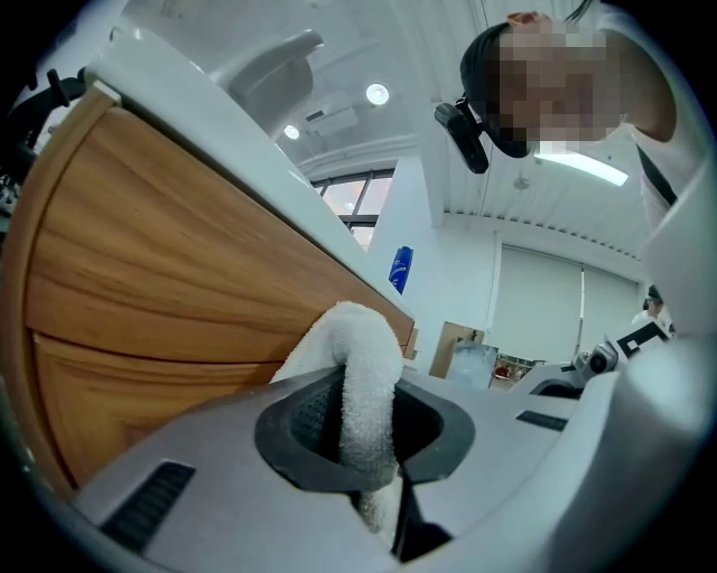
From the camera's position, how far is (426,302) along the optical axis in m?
2.883

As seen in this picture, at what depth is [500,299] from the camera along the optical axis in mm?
2447

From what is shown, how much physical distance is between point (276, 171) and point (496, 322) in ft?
11.099

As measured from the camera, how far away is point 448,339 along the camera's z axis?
253.6cm

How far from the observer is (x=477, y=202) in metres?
2.466

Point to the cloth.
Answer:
(364,387)

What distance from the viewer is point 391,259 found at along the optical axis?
133.77 inches

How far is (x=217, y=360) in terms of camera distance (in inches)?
2.68

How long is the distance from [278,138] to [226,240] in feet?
25.848

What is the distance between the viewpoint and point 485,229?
8.811 feet

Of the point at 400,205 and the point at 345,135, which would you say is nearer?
the point at 400,205

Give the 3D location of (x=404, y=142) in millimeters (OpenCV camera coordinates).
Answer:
(1260, -3924, 3832)

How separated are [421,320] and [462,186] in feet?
7.843

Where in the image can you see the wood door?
[158, 292]

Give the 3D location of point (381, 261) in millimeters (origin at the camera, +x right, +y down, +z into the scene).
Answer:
(452, -457, 3470)

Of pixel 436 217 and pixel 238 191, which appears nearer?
pixel 238 191

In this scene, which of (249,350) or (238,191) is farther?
(249,350)

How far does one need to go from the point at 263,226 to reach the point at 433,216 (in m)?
3.442

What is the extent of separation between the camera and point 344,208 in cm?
483.4
